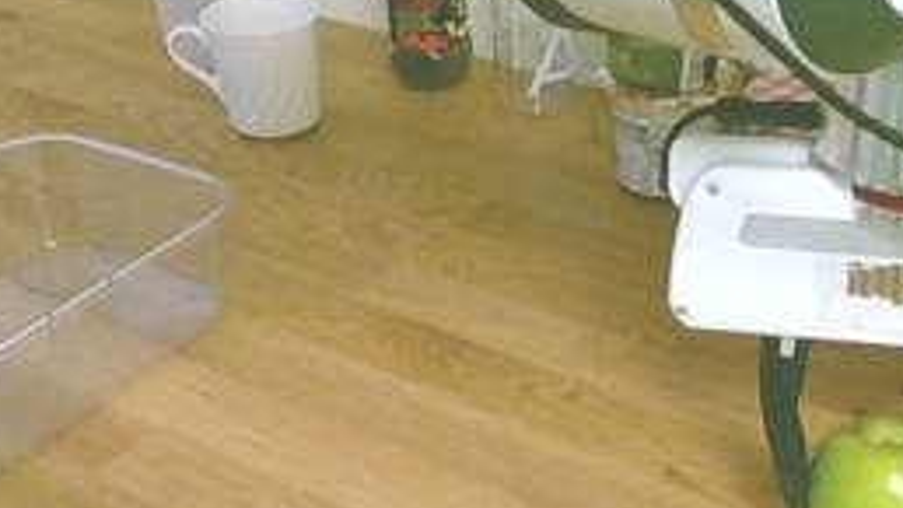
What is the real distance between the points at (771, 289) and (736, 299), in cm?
1.6
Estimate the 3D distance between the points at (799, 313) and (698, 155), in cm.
7.8
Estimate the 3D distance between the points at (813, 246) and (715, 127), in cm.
6.3
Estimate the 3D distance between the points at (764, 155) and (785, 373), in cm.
9.8
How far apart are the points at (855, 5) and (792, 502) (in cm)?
27.0
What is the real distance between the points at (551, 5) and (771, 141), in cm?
11.0
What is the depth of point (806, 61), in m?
0.426
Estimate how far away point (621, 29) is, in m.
0.485
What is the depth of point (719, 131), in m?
0.559
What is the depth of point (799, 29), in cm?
41.4
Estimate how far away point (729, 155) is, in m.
0.551
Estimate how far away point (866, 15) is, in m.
0.411
